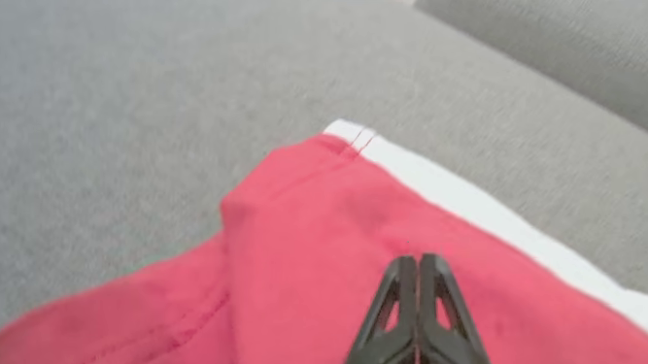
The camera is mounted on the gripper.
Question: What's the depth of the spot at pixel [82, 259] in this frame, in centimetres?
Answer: Looks like 21.9 centimetres.

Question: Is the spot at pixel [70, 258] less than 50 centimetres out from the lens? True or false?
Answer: true

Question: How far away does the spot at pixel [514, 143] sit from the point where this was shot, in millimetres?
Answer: 268 millimetres, roughly.

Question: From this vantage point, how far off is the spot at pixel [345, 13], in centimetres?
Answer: 37.6 centimetres from the camera.

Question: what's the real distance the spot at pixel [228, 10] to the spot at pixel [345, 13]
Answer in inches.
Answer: That's roughly 3.3 inches.

